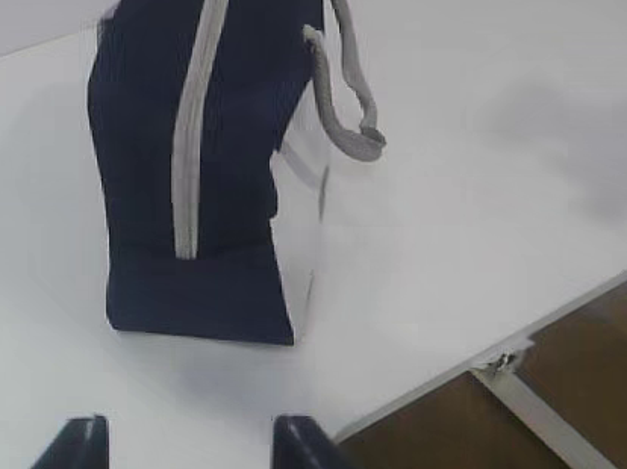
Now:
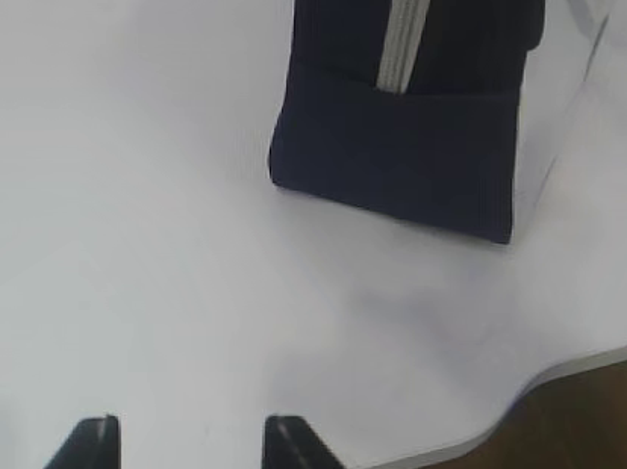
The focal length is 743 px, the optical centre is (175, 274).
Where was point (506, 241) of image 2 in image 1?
[291, 343]
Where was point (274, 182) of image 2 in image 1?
[114, 327]
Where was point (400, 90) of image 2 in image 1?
[192, 256]
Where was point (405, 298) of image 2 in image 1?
[229, 401]
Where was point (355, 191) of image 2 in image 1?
[177, 324]
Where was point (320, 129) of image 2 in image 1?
[141, 285]
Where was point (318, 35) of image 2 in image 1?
[127, 223]
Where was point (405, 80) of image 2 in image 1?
[194, 249]
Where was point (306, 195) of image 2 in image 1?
[141, 332]
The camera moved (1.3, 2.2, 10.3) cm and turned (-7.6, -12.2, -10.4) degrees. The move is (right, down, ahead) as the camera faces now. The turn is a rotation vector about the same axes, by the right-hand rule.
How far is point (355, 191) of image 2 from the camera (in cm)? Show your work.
Match in image 1: (177, 324)
Lens distortion: small
Without the rotation = (177, 324) rotated by (7.6, 12.2, 10.4) degrees = (337, 240)
Disparity in y = 240 - 191 = 49 px
Pixels from centre = 240 - 274 = -34 px
Depth = (focal length · move down - pixels from centre · move ahead) / disparity = (743 · 2.2 - (-34) · 10.3) / 49 = (1634.6 - (-350.2)) / 49 = 1984.8 / 49 = 40.5 cm
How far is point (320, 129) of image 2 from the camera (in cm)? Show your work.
Match in image 1: (141, 285)
Lens distortion: small
Without the rotation = (141, 285) rotated by (7.6, 12.2, 10.4) degrees = (308, 194)
Disparity in y = 194 - 129 = 65 px
Pixels from centre = 194 - 274 = -80 px
Depth = (focal length · move down - pixels from centre · move ahead) / disparity = (743 · 2.2 - (-80) · 10.3) / 65 = (1634.6 - (-824)) / 65 = 2458.6 / 65 = 37.8 cm
